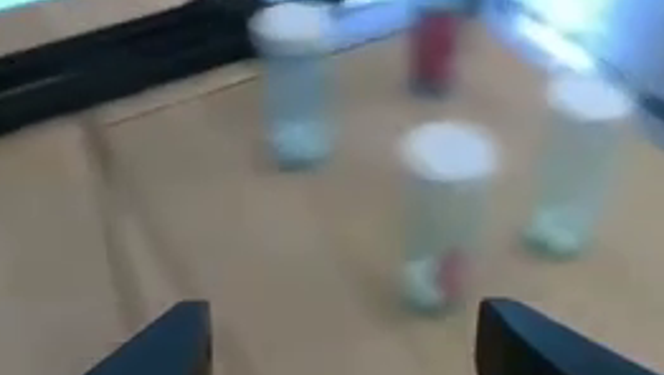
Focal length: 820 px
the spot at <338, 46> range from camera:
15.7 inches.
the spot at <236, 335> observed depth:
10.3 inches.
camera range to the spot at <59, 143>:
22.5 inches.
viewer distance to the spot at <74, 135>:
22.8 inches.
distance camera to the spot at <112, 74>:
24.2 inches.
